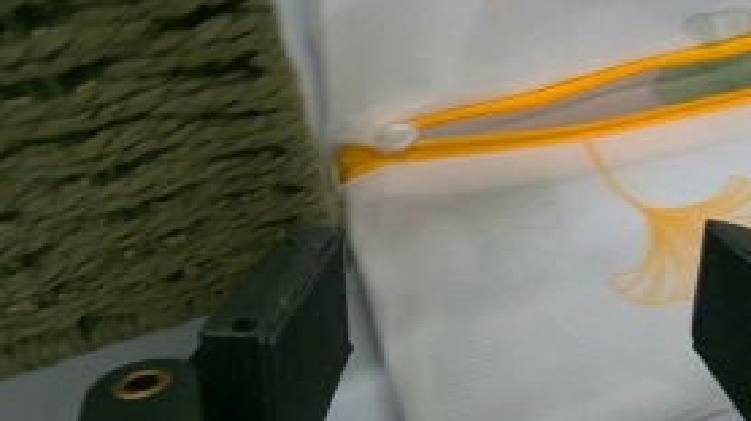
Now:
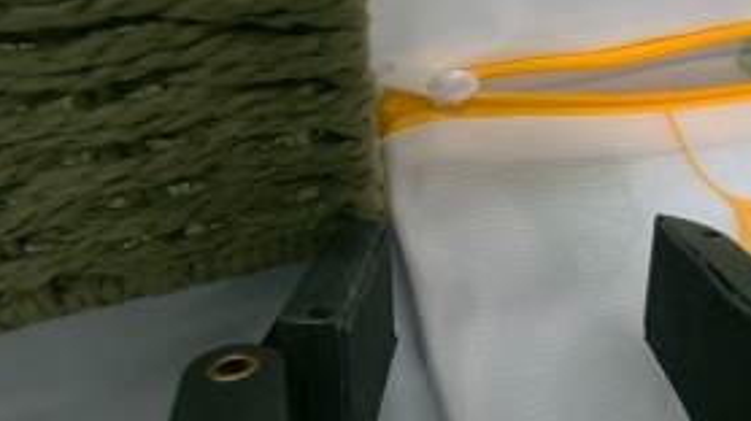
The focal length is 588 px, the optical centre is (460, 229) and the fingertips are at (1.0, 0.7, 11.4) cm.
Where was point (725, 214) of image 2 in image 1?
[640, 222]
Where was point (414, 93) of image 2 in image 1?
[365, 145]
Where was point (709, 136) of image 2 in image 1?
[624, 156]
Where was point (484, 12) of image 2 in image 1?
[424, 71]
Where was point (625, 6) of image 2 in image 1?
[548, 53]
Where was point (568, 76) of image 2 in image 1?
[496, 119]
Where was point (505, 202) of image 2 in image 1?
[447, 229]
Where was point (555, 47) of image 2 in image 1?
[484, 94]
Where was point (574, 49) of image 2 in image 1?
[500, 95]
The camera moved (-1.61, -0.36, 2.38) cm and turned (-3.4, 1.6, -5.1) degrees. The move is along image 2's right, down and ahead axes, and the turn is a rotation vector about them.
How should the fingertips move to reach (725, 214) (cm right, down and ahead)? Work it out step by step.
Match in image 1: (640, 222)
Lens distortion: small
With the camera's turn undone = (640, 222) rotated by (3.4, -1.6, 5.1) degrees = (624, 203)
Disparity in x = 624 − 725 = -101 px
Pixels from centre = 624 − 460 = 164 px
Depth = (focal length × move right − pixels from centre × move ahead) / disparity = (588 × (-1.61) − 164 × 2.38) / (-101) = (-946.68 − 390.32) / (-101) = -1337 / (-101) = 13.2 cm
Right of the camera = (x − centre x) × depth / focal length = (725 − 460) × 13.2 / 588 = 5.9 cm
Down from the camera = (y − centre y) × depth / focal length = (214 − 229) × 13.2 / 588 = -0.3 cm
From the fingertips = (right, down, depth) − fingertips = (5.9, -0.3, 13.2) − (1.0, 0.7, 11.4) = (4.9, -1.0, 1.8) cm
If I closed now, would that point be between the fingertips? no
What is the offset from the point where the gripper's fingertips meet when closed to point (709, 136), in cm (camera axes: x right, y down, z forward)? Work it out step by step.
Match in image 1: (624, 156)
Lens distortion: small
With the camera's turn undone = (624, 156) rotated by (3.4, -1.6, 5.1) degrees = (615, 135)
Disparity in x = 615 − 709 = -94 px
Pixels from centre = 615 − 460 = 155 px
Depth = (focal length × move right − pixels from centre × move ahead) / disparity = (588 × (-1.61) − 155 × 2.38) / (-94) = (-946.68 − 368.9) / (-94) = -1315.58 / (-94) = 14.0 cm
Right of the camera = (x − centre x) × depth / focal length = (709 − 460) × 14.0 / 588 = 5.9 cm
Down from the camera = (y − centre y) × depth / focal length = (136 − 229) × 14.0 / 588 = -2.2 cm
From the fingertips = (right, down, depth) − fingertips = (5.9, -2.2, 14.0) − (1.0, 0.7, 11.4) = (4.9, -2.9, 2.6) cm
If I closed now, would that point be between the fingertips? no
